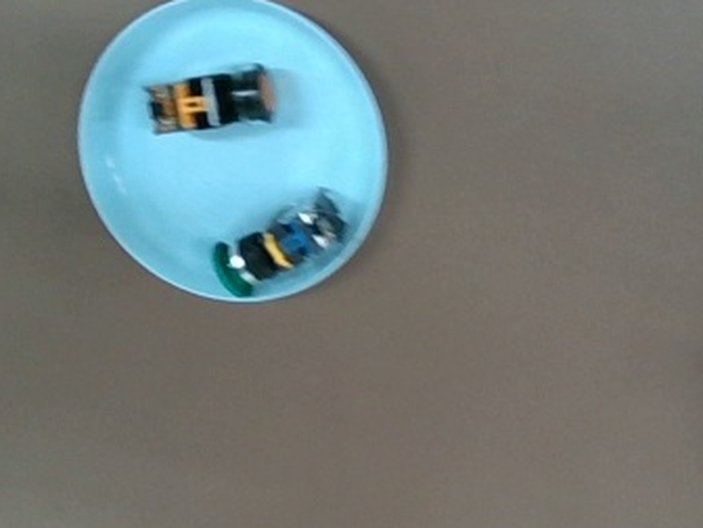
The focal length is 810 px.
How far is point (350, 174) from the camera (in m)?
0.494
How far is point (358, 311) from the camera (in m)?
0.525
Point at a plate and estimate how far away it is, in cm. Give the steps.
Location: (180, 193)
Edges: (78, 147), (386, 147)
Size in pixels = 386 - 78 = 308 px
Physical size ≈ 18.9 cm
Depth = focal length × physical size / size in pixels = 810 × 18.9 / 308 = 49.7 cm
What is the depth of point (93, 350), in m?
0.553
